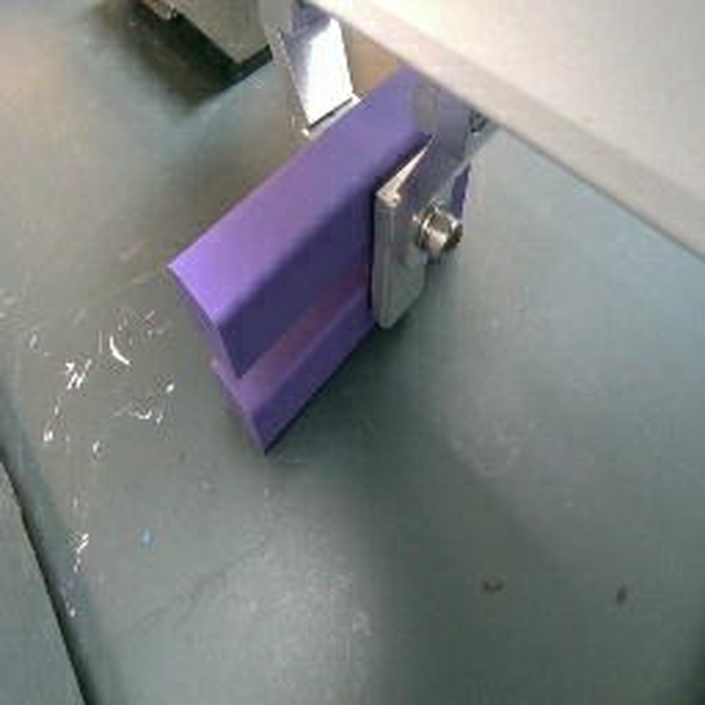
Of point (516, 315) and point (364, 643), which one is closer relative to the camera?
point (364, 643)

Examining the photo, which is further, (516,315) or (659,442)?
(516,315)

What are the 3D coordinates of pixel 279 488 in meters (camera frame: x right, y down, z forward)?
(-0.020, 0.031, 0.130)

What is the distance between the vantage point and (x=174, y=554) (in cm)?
12.3

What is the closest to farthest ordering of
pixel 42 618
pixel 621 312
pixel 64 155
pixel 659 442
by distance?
pixel 42 618 < pixel 659 442 < pixel 621 312 < pixel 64 155

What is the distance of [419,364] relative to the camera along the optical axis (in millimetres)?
146

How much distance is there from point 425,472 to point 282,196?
0.074m

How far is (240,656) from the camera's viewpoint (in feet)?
0.367

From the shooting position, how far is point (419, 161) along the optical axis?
0.405ft

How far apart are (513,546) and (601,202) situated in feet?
0.383

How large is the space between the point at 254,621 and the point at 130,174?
0.159 m

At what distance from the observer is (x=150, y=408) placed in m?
0.144

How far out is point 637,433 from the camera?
13.2 cm

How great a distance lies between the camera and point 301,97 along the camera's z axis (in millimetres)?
147

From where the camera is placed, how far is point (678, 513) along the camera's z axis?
0.397 feet

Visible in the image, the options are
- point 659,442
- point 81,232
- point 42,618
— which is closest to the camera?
point 42,618

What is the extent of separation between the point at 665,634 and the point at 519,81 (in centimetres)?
11.0

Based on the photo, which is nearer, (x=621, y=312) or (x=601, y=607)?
(x=601, y=607)

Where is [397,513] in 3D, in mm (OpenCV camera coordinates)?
(16, 35, 125)

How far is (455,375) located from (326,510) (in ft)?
0.178

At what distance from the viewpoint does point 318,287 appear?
5.01 inches

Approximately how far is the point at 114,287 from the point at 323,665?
13.0 cm

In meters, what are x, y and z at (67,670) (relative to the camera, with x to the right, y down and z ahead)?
(-0.068, 0.059, 0.105)
